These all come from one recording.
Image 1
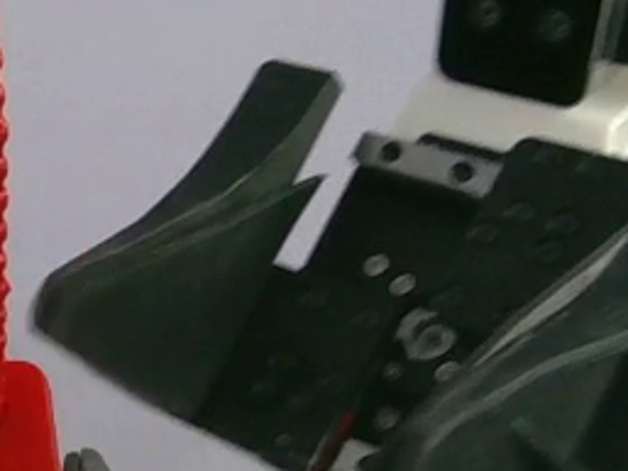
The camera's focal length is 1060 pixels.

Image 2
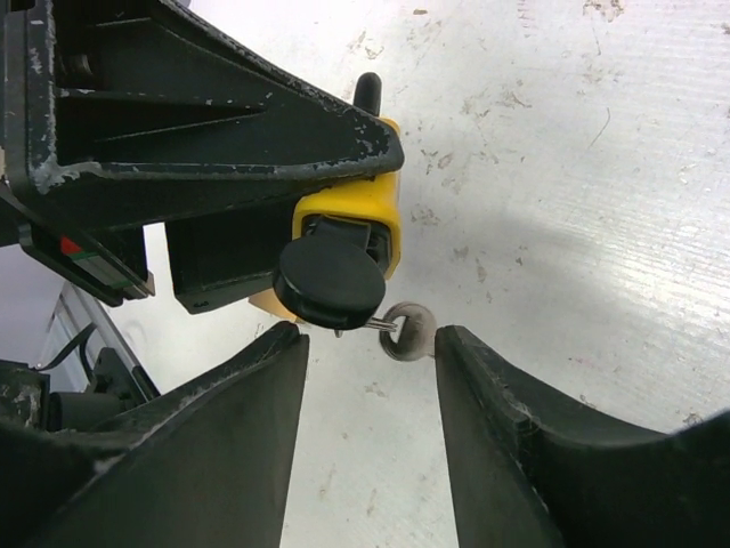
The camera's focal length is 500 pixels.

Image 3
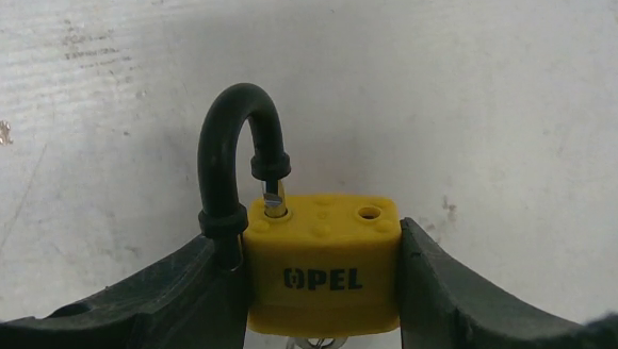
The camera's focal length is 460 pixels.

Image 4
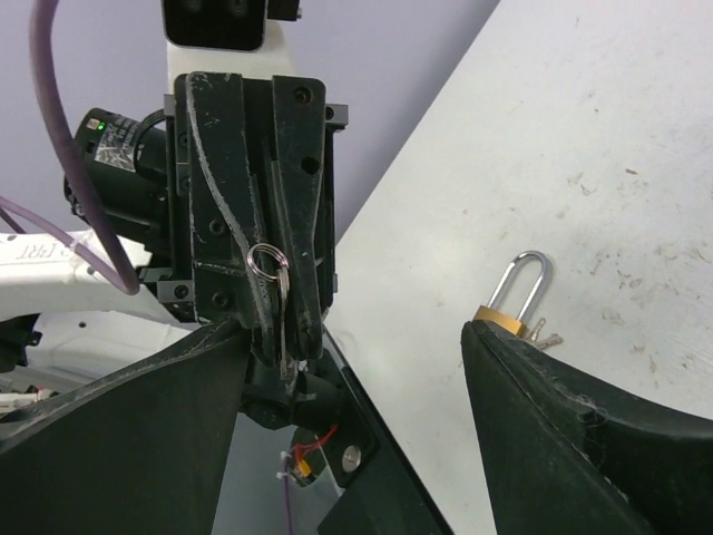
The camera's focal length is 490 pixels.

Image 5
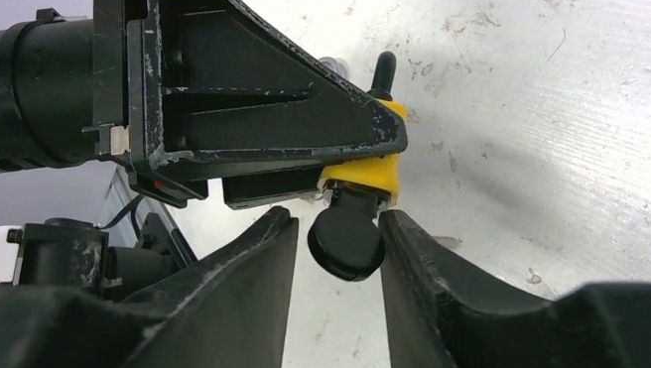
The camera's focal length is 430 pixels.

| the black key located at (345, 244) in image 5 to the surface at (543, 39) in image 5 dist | 0.177m |
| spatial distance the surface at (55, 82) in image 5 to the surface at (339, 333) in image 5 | 0.223m |
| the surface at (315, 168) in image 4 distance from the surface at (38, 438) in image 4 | 0.148m |
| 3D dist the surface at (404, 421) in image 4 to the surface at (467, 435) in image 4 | 0.085m |
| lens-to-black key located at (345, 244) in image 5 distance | 0.129m |
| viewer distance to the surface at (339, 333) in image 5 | 0.295m |
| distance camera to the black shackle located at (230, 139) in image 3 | 0.100m |
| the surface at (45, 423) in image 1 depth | 0.123m |
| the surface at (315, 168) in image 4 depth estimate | 0.191m |
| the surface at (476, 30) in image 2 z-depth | 0.279m |
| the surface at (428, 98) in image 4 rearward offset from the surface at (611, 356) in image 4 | 0.425m |
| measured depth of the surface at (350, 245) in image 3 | 0.121m |
